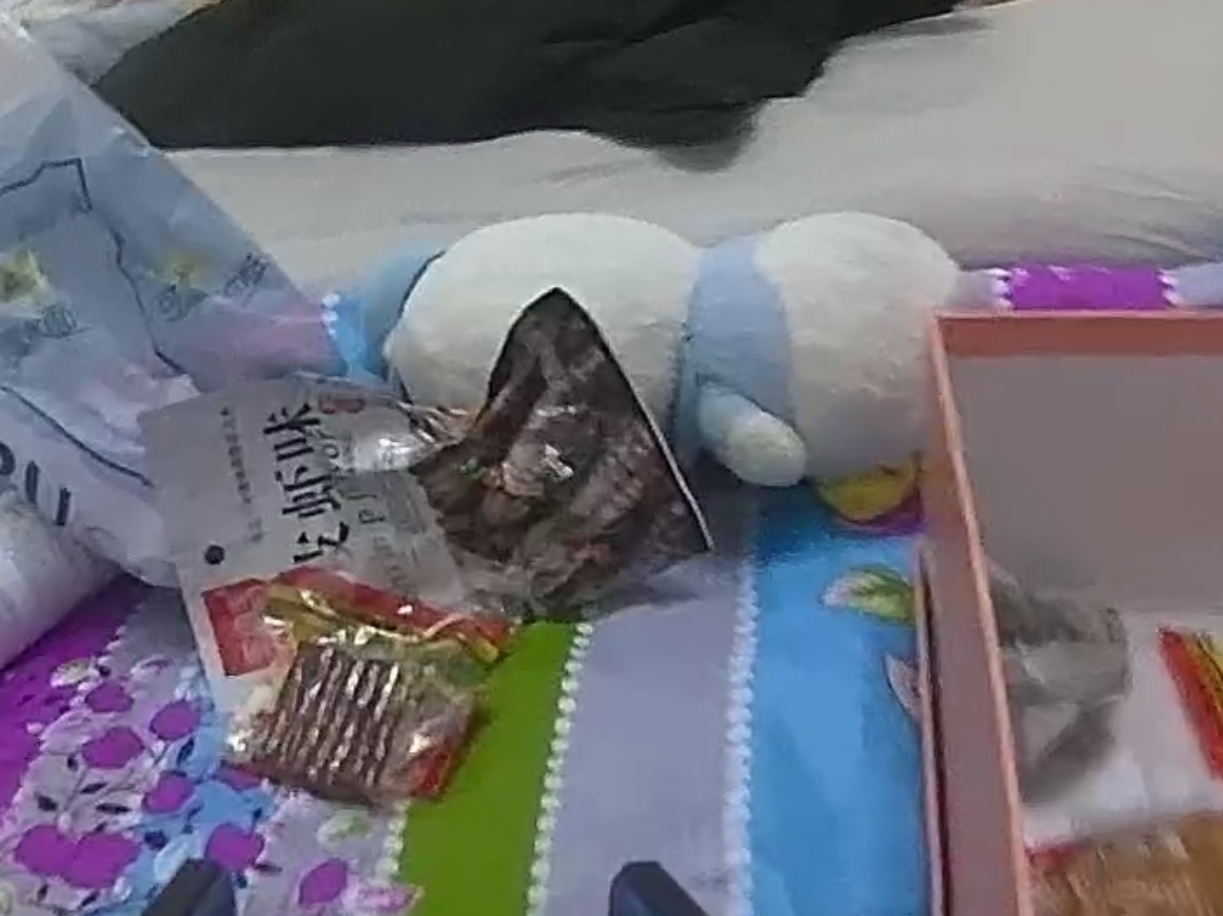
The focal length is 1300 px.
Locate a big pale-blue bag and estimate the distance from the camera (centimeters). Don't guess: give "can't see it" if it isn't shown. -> (53, 288), 51.0 centimetres
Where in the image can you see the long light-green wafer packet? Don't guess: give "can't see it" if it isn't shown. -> can't see it
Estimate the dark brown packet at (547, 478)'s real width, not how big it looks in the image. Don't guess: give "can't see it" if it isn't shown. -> 8.4 centimetres wide.
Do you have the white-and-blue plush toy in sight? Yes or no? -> yes
